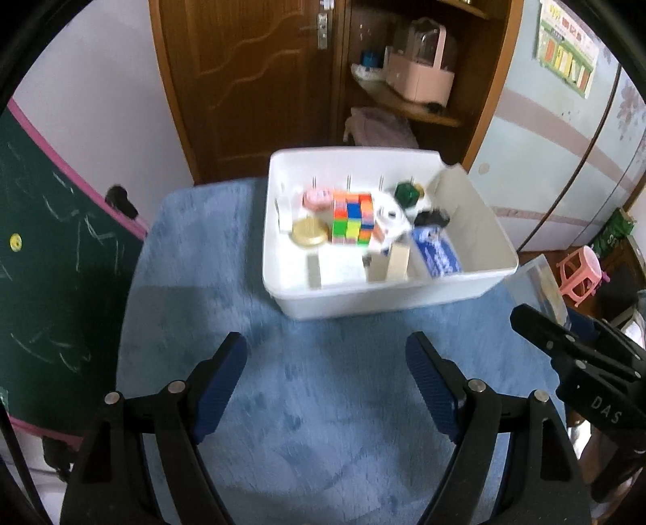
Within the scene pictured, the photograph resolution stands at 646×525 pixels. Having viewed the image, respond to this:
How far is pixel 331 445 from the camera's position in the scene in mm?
213

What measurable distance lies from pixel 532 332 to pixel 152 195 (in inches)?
48.48

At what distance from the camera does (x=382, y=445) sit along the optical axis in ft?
0.69

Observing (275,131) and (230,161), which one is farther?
(230,161)

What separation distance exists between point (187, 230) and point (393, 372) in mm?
366

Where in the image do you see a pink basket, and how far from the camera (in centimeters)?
[424,69], 52.3 centimeters

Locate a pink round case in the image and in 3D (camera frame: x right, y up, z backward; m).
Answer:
(317, 199), at (-0.010, 0.111, -0.373)

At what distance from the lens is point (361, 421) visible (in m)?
0.23

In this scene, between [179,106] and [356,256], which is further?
[179,106]

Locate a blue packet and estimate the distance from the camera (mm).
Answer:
(438, 253), 305 mm

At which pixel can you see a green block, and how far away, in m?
[407, 194], 0.366 m

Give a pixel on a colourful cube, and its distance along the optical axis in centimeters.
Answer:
[352, 218], 30.5 centimeters

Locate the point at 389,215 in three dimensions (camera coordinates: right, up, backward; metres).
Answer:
(0.097, 0.082, -0.354)

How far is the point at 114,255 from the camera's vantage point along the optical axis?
38.4 cm

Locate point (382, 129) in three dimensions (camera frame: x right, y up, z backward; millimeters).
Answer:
(245, 590, -897)

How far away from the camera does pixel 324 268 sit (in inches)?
11.48

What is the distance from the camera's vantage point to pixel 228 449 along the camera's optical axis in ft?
0.66

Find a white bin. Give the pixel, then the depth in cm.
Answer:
(388, 297), 25.1 cm

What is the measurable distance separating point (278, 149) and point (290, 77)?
425 millimetres

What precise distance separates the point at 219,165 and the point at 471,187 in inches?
52.73

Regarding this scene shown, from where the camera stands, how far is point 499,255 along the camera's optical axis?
0.897 ft

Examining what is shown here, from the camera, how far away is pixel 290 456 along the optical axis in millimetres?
204

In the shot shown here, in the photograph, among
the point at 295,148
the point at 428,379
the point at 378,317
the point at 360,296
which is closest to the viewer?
the point at 428,379
